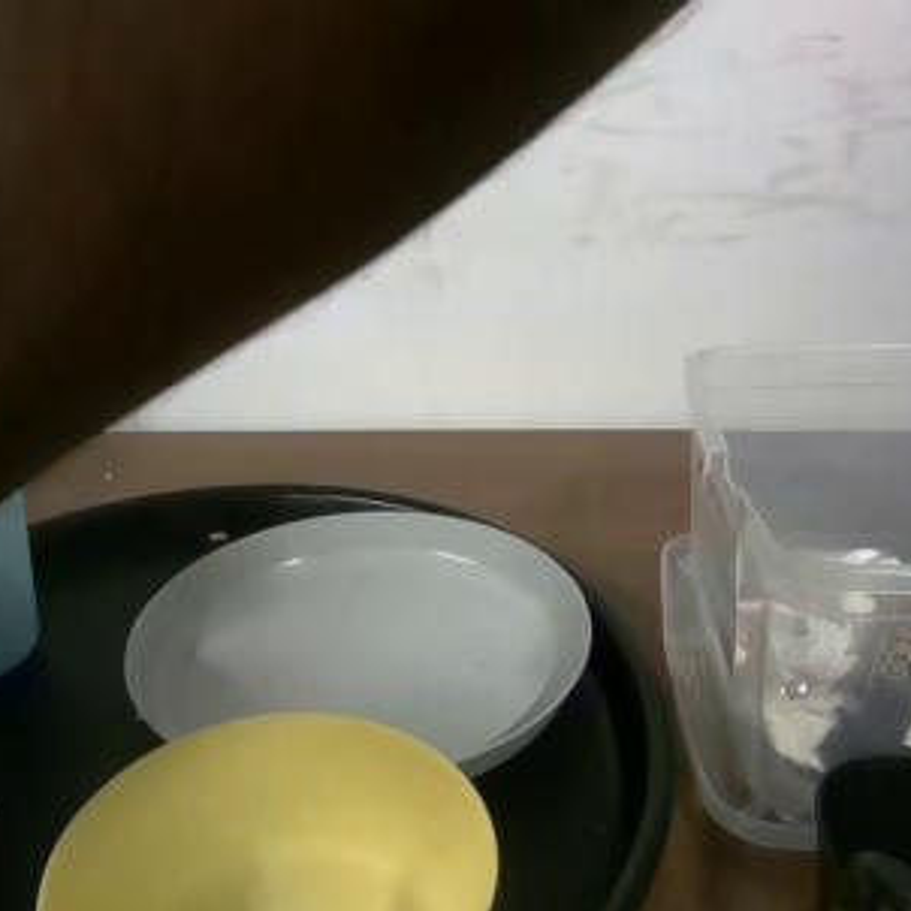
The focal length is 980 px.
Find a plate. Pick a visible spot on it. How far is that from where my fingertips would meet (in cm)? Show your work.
Where the fingertips would meet: pixel (354, 900), depth ≈ 9.5 cm
Plate: pixel (402, 619), depth ≈ 43.6 cm
Ahead = object depth − fingertip depth = 43.6 − 9.5 = 34.1 cm
Right of the fingertips ≈ 2.1 cm
Down from the fingertips ≈ 0.1 cm
Straight-line distance = √(ahead² + right² + down²) = √(34.1² + 2.1² + 0.1²) = 34.2 cm
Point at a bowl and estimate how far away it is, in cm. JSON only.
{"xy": [276, 864], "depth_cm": 30.6}
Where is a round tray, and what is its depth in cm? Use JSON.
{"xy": [46, 728], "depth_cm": 39.2}
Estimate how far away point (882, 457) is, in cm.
43.1
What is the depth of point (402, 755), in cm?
28.7
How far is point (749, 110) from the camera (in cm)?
51.7
